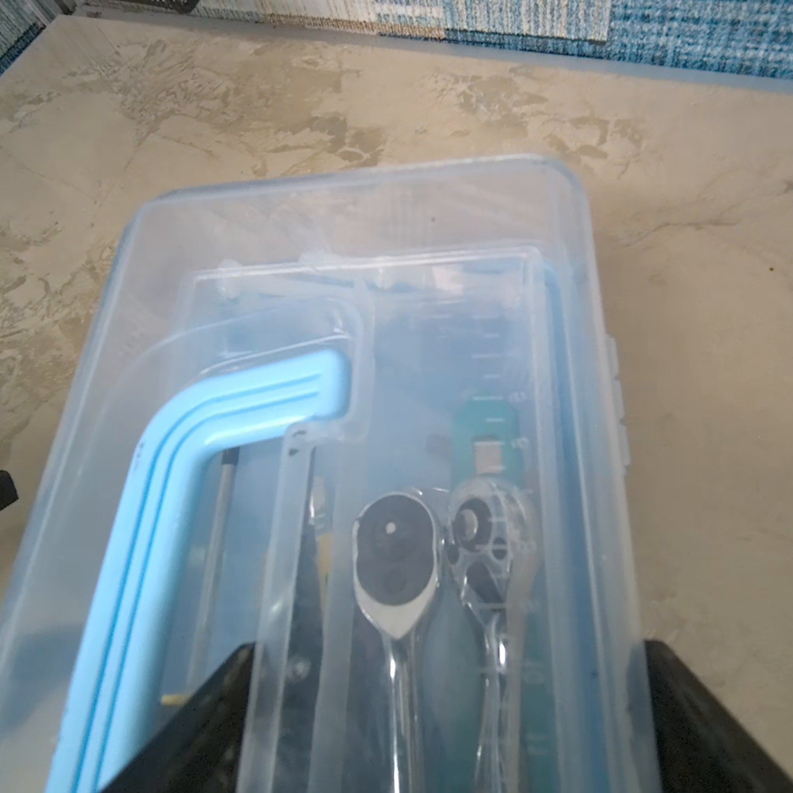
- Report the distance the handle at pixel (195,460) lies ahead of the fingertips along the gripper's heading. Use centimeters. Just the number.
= 4.5
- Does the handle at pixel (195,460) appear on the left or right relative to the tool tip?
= left
